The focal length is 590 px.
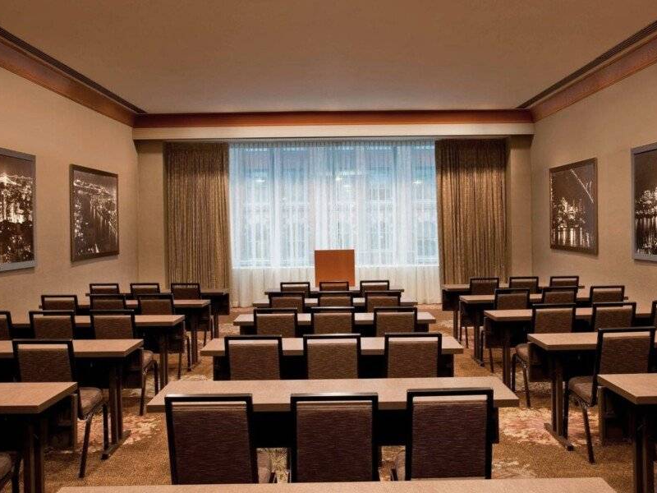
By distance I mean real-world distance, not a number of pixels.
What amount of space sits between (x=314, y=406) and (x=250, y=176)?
9034 millimetres

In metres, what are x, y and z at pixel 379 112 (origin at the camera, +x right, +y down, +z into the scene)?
(0.88, -2.28, 10.03)

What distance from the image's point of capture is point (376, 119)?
395 inches

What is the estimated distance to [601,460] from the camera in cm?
369

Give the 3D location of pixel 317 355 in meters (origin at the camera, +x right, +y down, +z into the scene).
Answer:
(-0.07, 0.64, 3.48)

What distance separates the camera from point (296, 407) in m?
2.24

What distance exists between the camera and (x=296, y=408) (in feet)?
7.35

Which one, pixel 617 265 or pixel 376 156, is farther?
pixel 376 156

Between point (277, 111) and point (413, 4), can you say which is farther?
point (277, 111)

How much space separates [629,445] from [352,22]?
4221 mm

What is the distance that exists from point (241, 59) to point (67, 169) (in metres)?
2.80

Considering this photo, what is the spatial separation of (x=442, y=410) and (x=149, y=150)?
9143 mm

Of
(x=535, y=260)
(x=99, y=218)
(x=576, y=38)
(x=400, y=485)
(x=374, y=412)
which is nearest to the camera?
(x=400, y=485)

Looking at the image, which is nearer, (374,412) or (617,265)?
(374,412)

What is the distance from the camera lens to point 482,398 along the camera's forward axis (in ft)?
7.34

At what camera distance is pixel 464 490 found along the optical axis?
173 centimetres

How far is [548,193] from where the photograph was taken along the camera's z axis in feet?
31.3

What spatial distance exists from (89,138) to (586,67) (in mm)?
6777

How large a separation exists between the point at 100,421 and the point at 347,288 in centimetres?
317

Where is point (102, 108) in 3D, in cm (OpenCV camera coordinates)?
(-336, -205, 875)

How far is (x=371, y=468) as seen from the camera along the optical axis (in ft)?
7.47

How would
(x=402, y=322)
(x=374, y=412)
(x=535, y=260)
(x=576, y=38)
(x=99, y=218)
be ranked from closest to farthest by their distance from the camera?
(x=374, y=412) → (x=402, y=322) → (x=576, y=38) → (x=99, y=218) → (x=535, y=260)

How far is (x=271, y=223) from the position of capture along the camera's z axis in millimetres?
11003
